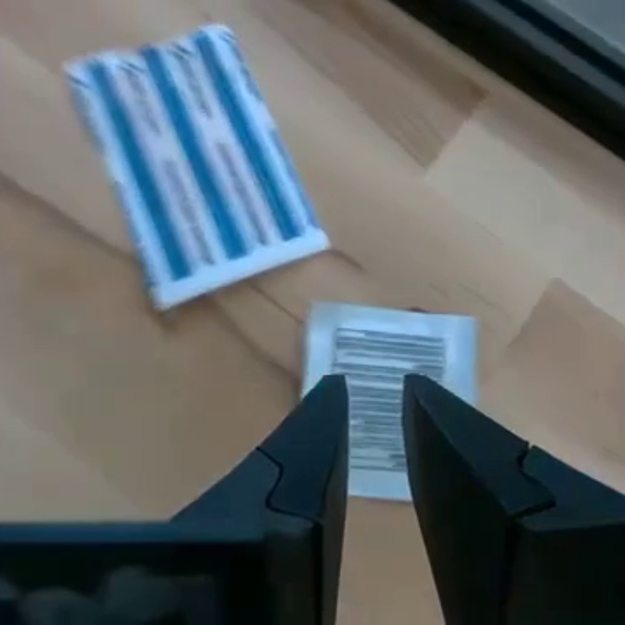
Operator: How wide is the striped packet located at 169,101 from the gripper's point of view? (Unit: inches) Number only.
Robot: 2.2
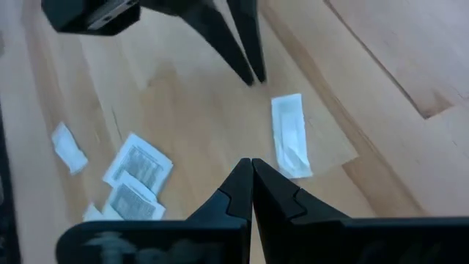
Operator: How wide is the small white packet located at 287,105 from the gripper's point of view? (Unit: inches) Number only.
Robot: 0.8
